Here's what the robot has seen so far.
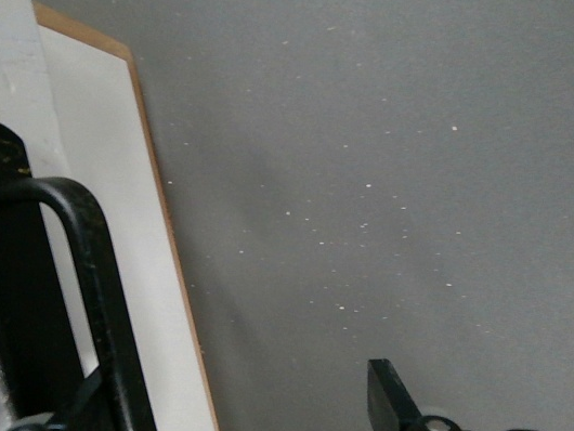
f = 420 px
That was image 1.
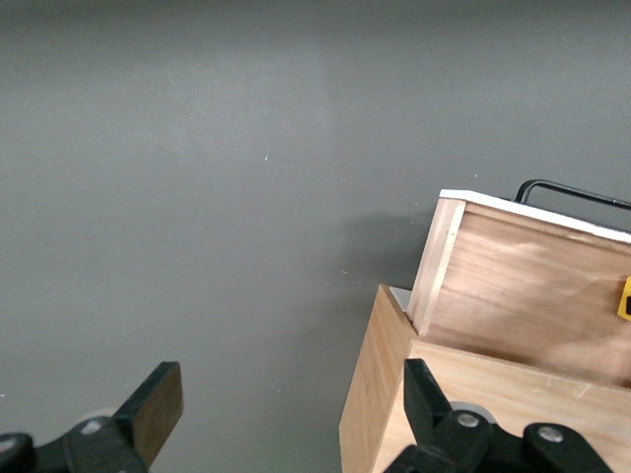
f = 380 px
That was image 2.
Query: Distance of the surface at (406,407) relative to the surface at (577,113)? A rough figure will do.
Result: ~57 centimetres
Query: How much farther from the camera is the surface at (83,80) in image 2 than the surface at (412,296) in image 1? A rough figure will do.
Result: 26 centimetres
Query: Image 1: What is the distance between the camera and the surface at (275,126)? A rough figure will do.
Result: ~27 centimetres
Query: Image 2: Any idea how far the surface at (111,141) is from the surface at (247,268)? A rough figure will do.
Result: ~27 centimetres
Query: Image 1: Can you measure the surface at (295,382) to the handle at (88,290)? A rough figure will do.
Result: ~21 centimetres
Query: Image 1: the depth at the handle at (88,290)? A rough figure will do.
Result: ~12 centimetres
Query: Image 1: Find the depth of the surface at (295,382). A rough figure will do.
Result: ~29 centimetres
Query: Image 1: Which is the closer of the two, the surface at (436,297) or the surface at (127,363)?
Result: The surface at (127,363)
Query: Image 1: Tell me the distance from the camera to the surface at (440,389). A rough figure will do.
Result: ~27 centimetres
